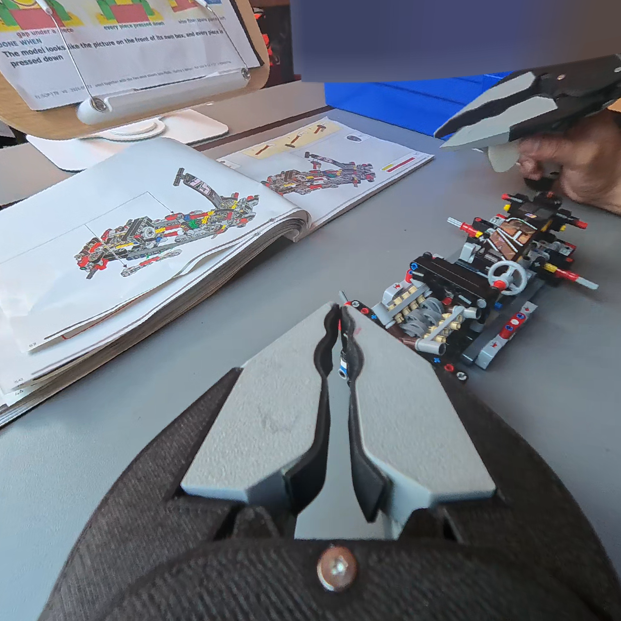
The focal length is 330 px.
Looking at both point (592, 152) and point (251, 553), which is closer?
point (251, 553)

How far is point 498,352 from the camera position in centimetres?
21.8

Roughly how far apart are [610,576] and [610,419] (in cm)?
19.1

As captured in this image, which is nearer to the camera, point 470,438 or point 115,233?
point 470,438

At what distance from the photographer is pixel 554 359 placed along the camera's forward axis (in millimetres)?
211

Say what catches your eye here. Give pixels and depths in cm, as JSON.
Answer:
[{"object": "brick-built vehicle chassis", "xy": [497, 281], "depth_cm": 19.6}, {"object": "grey table", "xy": [586, 434], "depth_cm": 17.2}]

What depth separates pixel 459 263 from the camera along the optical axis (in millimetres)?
223

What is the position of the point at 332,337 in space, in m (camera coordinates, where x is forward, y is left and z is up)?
(0.118, -0.009, -0.010)

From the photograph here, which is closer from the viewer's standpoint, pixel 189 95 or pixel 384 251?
pixel 384 251

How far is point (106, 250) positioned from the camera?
0.954ft

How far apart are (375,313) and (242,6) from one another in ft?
1.62

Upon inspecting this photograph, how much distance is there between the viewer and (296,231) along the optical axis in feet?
1.04

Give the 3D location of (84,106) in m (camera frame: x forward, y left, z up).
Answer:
(0.347, 0.205, 0.186)

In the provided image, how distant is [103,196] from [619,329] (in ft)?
1.48

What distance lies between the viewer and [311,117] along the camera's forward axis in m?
0.58

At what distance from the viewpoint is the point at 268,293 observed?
10.58 inches

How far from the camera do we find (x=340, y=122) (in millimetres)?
561

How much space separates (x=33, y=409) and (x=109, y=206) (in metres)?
0.20
